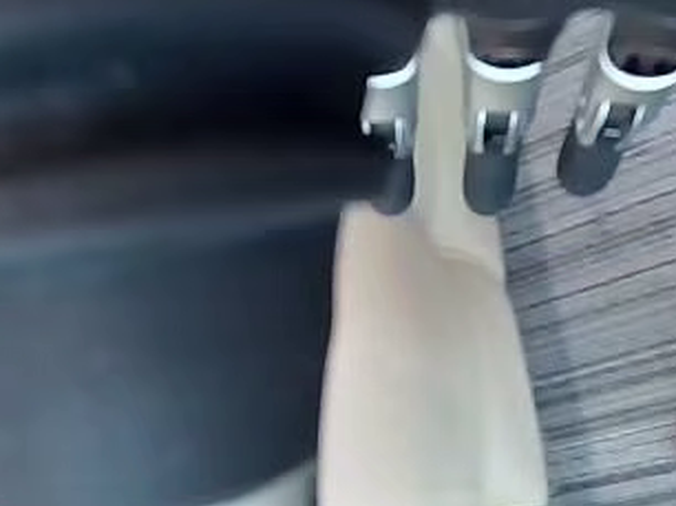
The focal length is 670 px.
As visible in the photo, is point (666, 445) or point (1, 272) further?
point (666, 445)

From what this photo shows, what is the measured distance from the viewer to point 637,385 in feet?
1.699

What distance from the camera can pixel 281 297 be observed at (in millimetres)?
64

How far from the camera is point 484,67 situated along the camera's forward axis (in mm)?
130

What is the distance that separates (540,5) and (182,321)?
2.19 inches

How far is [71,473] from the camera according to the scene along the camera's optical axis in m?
0.066

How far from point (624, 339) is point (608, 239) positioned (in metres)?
0.087

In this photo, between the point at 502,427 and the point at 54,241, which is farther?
the point at 502,427

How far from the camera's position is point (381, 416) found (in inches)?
11.91

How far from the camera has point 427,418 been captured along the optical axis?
31.8 centimetres

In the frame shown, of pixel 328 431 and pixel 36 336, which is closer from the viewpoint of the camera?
pixel 36 336

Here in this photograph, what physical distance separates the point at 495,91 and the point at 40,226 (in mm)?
103

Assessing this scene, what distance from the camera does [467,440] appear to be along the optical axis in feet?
1.121

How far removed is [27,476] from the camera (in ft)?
0.222

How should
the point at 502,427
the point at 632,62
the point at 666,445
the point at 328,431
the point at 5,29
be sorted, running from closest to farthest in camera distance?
the point at 5,29 → the point at 632,62 → the point at 328,431 → the point at 502,427 → the point at 666,445

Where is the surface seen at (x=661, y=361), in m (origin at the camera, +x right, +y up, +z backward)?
(0.261, -0.086, -0.513)

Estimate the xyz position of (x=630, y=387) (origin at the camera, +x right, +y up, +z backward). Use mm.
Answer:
(240, -109, -521)

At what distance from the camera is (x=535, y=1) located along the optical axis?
8.1cm

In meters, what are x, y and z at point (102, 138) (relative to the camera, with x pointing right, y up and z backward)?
(-0.019, 0.009, -0.057)

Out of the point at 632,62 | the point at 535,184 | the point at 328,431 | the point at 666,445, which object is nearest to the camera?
the point at 632,62
